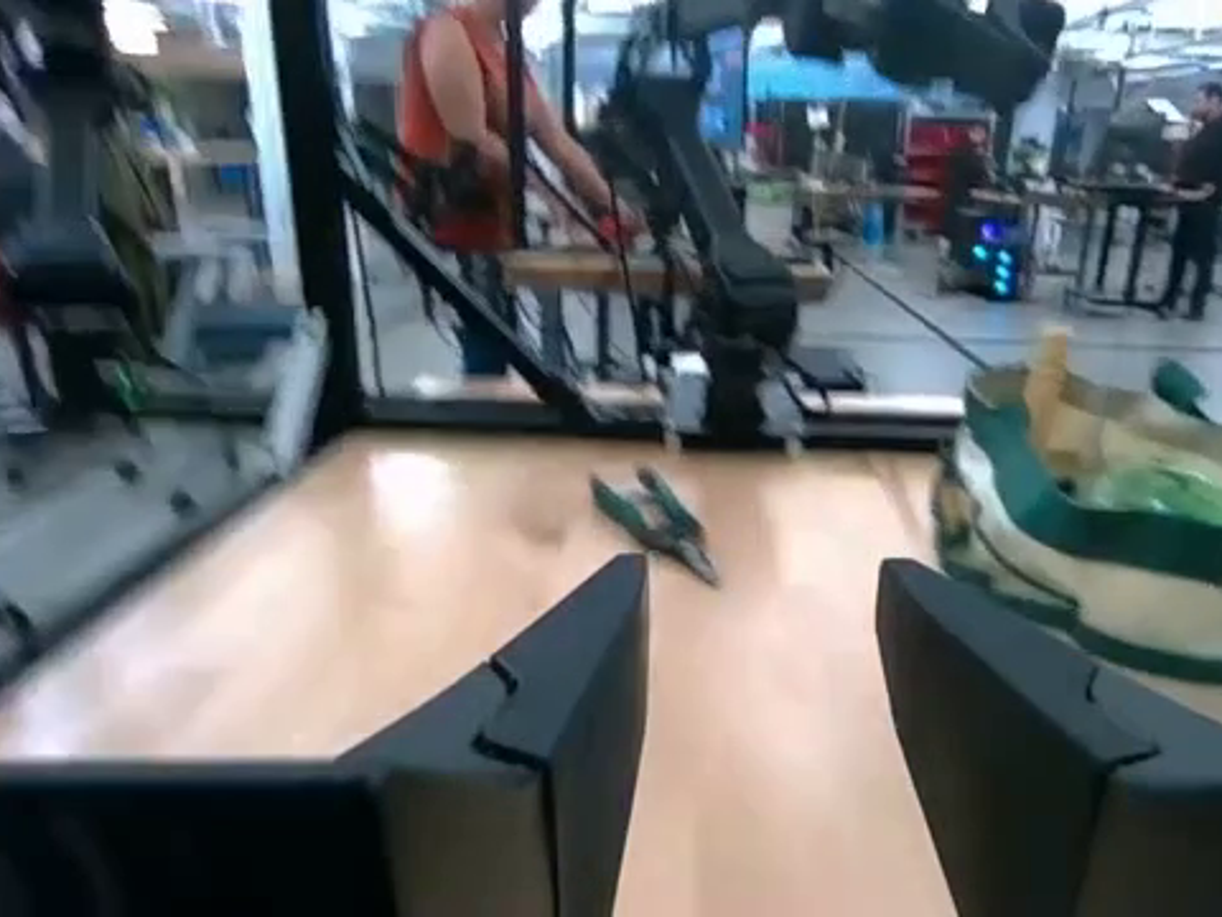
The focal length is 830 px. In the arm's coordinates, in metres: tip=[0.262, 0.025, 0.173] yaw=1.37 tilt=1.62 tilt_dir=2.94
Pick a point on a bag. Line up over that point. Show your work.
Bag: at (1154, 533)
Going straight down, the gripper lands: below the picture
Offset right in the picture: about 0.134 m
Offset up in the picture: about 0.140 m
Picture right, in the arm's axes = (cos(yaw), sin(yaw)) = (cos(1.37), sin(1.37)) = (0.199, 0.980)
Picture up, in the arm's axes = (-sin(yaw), cos(yaw)) = (-0.980, 0.199)
Move = offset right * picture right + offset up * picture up = 0.134 * (0.199, 0.980) + 0.140 * (-0.980, 0.199) = (-0.111, 0.159) m
New position = tip + move = (0.262, 0.025) + (-0.111, 0.159) = (0.151, 0.184) m
Distance to move = sqrt((-0.111)^2 + 0.159^2) = 0.194 m
Already lined up (within 0.02 m)? 0.194 >= 0.02, so no
